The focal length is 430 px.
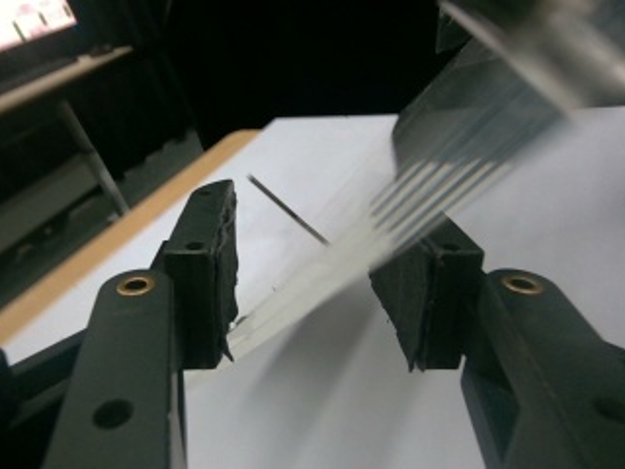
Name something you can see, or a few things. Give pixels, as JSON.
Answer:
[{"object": "plate", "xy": [452, 167]}]

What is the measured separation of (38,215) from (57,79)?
0.68 metres

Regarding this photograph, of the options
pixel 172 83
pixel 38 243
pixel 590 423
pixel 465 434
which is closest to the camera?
pixel 590 423

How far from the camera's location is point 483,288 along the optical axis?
8.0 centimetres

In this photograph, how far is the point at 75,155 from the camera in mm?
1787

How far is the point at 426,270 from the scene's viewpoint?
0.272 feet

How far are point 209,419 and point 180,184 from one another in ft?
1.39

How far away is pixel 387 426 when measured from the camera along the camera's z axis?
0.791ft

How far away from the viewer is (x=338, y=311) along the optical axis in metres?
0.32

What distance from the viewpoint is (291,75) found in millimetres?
1183

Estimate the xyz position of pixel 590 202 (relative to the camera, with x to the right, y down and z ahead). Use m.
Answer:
(0.223, -0.026, 0.357)

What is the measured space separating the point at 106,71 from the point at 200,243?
1.45m

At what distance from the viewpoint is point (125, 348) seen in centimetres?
5.9

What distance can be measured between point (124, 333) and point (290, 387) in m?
0.23

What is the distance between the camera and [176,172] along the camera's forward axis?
7.935 feet

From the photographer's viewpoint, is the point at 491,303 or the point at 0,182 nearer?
the point at 491,303

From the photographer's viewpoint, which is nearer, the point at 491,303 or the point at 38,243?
the point at 491,303

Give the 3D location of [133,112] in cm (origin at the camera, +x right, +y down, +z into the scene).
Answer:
(-105.7, -72.1, 242.2)
